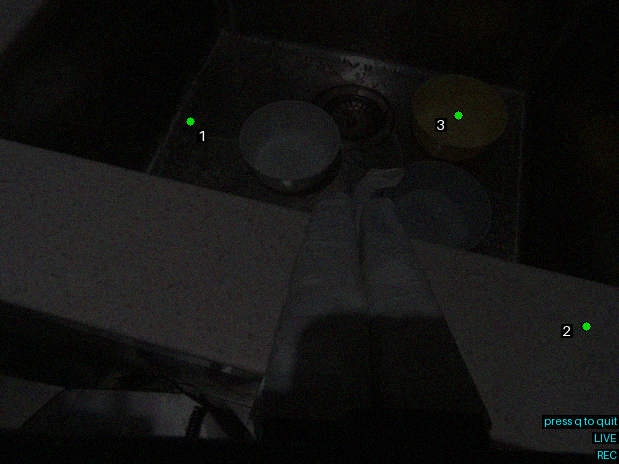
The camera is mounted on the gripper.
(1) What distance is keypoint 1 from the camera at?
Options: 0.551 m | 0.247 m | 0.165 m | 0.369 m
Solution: 0.551 m
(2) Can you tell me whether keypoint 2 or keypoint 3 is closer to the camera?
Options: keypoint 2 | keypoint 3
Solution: keypoint 2
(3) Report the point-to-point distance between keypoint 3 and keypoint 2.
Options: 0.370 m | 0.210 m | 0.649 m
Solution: 0.370 m
